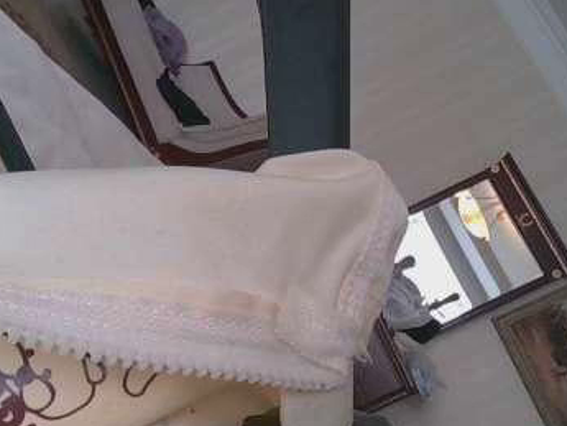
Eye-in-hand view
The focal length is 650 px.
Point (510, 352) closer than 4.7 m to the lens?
Yep
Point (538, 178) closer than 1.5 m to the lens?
Nope
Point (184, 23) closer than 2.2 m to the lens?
Nope
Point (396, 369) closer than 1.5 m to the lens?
Nope
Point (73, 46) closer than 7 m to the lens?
Yep
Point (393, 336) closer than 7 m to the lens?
Yep
